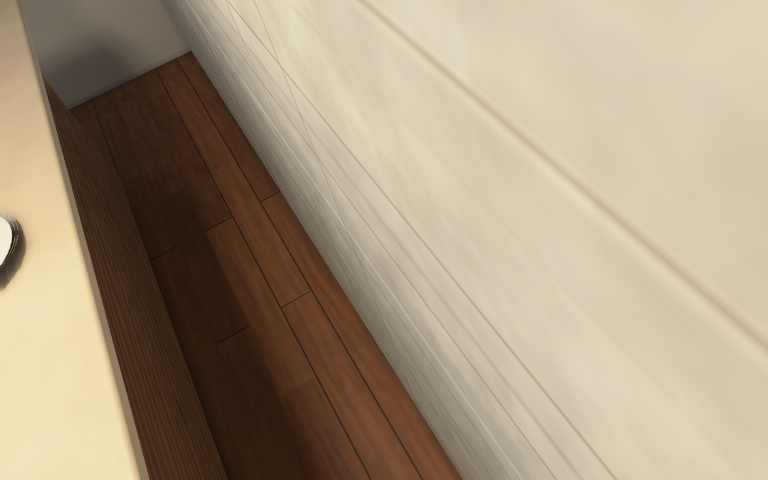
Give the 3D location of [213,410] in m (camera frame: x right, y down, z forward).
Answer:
(-0.574, 0.574, 2.131)

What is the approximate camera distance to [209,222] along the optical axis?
271.0 centimetres

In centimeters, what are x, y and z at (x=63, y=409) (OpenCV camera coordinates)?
(-56.9, 30.1, 112.5)

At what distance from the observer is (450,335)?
2.792 feet

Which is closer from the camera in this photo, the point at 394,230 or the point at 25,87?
the point at 394,230

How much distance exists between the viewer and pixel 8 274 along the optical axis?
1.38 meters

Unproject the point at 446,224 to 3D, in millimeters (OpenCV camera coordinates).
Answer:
(58, -14, 586)

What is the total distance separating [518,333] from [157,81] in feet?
11.14

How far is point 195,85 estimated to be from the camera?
3402 mm

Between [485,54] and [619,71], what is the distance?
10.8cm

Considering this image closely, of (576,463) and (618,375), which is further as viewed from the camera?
(576,463)

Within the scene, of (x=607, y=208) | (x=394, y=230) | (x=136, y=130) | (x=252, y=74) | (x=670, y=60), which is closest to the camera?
(x=670, y=60)

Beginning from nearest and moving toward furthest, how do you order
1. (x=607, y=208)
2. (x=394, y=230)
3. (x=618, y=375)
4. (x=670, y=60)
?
1. (x=670, y=60)
2. (x=607, y=208)
3. (x=618, y=375)
4. (x=394, y=230)

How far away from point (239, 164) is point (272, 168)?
516 millimetres

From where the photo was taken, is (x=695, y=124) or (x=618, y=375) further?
(x=618, y=375)

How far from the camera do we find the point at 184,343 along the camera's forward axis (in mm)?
2333

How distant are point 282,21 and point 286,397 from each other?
1.54 m

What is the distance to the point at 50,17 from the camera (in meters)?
3.19

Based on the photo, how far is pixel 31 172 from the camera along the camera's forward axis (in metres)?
1.60

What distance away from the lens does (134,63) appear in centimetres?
353.2

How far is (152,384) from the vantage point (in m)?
1.72

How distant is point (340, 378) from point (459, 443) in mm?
752

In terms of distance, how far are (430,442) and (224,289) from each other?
102.7 cm
